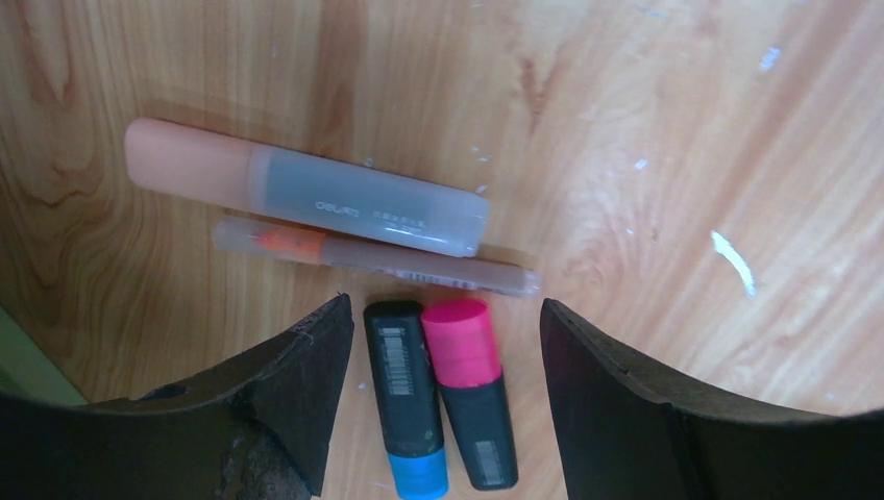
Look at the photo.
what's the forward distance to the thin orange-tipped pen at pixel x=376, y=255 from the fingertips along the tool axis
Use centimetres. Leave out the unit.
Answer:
2.2
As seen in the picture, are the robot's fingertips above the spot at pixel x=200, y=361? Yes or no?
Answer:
yes
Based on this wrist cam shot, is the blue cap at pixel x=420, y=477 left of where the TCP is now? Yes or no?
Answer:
yes
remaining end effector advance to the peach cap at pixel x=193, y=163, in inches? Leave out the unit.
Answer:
1.2
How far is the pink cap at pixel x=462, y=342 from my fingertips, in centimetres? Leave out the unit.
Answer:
2.6
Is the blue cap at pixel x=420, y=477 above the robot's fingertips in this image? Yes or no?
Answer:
no
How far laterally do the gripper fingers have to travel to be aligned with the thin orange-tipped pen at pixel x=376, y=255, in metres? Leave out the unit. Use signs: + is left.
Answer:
0.025
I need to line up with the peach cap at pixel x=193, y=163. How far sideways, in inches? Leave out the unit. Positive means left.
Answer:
3.1
